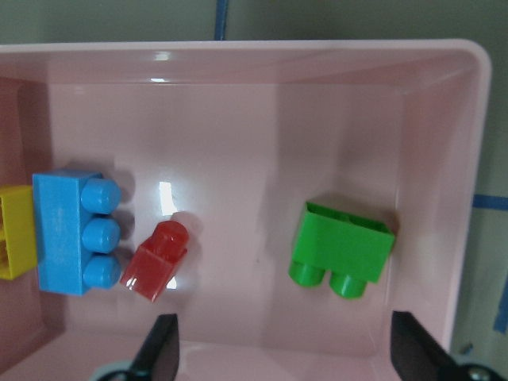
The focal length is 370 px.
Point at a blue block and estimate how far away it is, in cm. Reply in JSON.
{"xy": [73, 200], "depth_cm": 27.1}
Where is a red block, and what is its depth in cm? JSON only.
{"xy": [157, 258], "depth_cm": 27.8}
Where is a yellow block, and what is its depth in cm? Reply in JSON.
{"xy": [18, 248], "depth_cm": 27.0}
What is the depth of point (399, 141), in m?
0.268
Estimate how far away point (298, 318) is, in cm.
30.7
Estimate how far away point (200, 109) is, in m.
0.281
